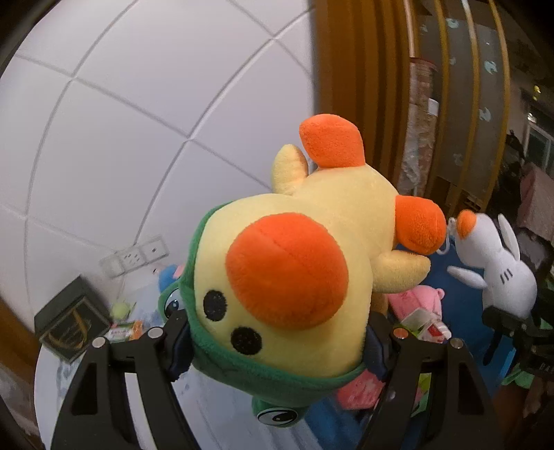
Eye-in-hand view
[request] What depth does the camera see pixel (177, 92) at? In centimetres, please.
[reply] The camera is 42.9 centimeters from pixel (177, 92).
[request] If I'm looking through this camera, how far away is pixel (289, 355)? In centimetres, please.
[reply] Approximately 7.0 centimeters.
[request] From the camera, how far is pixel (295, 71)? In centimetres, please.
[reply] The camera is 55.6 centimeters from pixel (295, 71).
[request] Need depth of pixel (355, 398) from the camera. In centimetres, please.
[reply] 23.2 centimeters.
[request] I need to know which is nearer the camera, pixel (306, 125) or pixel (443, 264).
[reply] Pixel (306, 125) sits closer.
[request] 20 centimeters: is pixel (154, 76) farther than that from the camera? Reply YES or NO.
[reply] YES.
